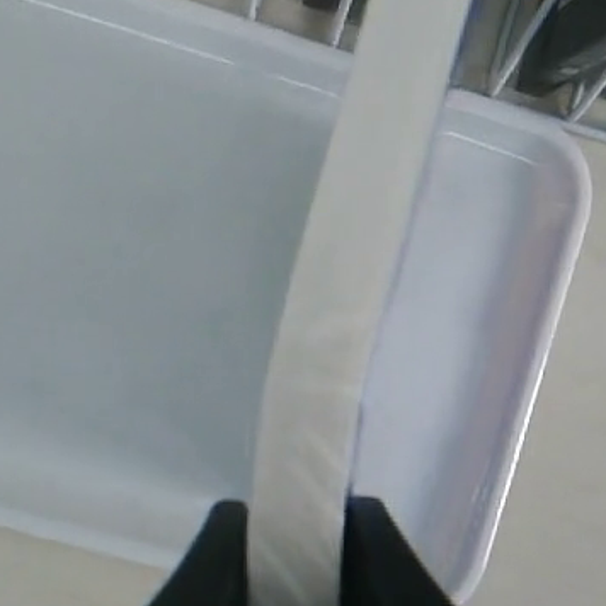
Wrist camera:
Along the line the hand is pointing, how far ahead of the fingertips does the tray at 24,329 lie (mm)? The tray at 24,329 is 174 mm ahead.
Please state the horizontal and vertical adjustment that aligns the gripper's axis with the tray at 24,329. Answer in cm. You'd move 9.3 cm to the left and 2.7 cm down.
